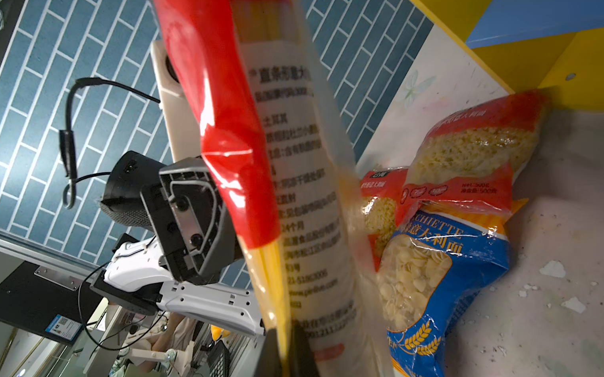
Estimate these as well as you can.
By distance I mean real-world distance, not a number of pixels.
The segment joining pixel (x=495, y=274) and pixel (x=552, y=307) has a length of 2 inches.
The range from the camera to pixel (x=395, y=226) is 18 inches.
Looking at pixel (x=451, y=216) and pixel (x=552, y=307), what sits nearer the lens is pixel (x=552, y=307).
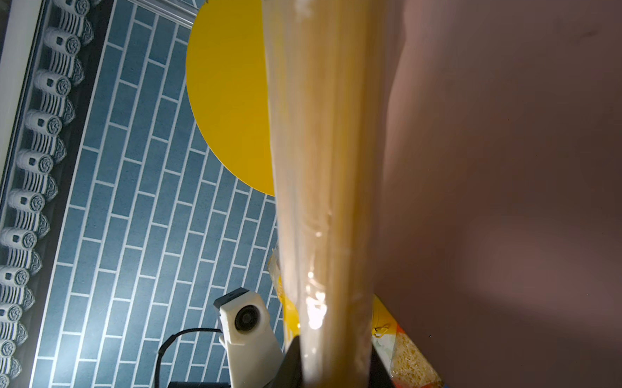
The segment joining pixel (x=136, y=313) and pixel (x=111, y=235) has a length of 8 inches.
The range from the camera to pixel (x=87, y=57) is 22 inches.
